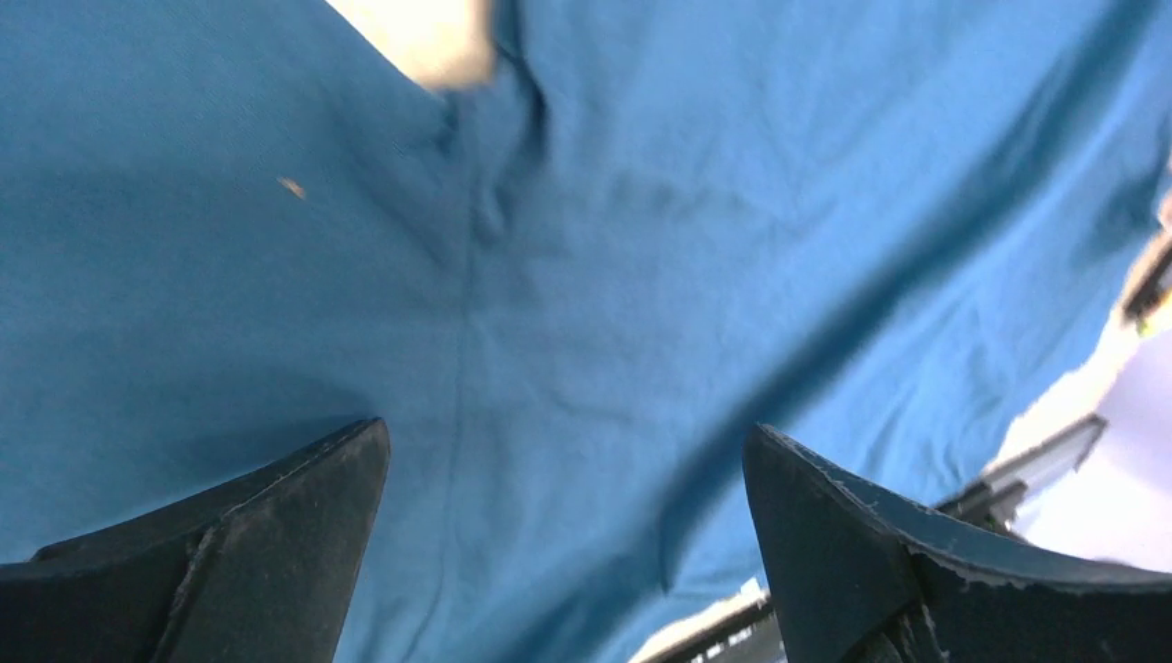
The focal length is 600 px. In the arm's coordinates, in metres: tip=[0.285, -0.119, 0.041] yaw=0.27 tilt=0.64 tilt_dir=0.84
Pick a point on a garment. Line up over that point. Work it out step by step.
Garment: pixel (774, 213)
Spot straight below the gripper: (512, 376)
Offset right in the image ≈ 0.099 m
Offset up in the image ≈ 0.032 m
Image right, in the arm's axes = (cos(yaw), sin(yaw)) = (cos(0.27), sin(0.27)) = (0.964, 0.267)
Image up, in the arm's axes = (-sin(yaw), cos(yaw)) = (-0.267, 0.964)
Move = offset right × image right + offset up × image up = 0.099 × (0.964, 0.267) + 0.032 × (-0.267, 0.964) = (0.087, 0.057) m
Target = tip + move = (0.285, -0.119) + (0.087, 0.057) = (0.372, -0.062) m
Distance to move = √(0.087² + 0.057²) = 0.104 m
Lined up before moving (within 0.02 m)? 0.104 ≥ 0.02, so no
